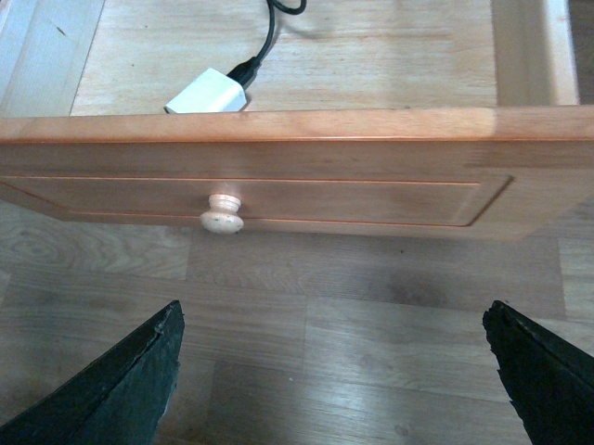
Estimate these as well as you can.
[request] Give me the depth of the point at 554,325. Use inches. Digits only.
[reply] 18.3
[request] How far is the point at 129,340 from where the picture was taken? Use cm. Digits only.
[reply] 8.1
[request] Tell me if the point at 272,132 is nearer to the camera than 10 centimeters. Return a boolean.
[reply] false
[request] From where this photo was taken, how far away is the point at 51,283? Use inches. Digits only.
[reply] 24.1
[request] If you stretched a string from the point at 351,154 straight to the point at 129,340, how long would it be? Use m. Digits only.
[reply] 0.107
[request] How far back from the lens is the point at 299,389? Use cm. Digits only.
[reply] 49.8
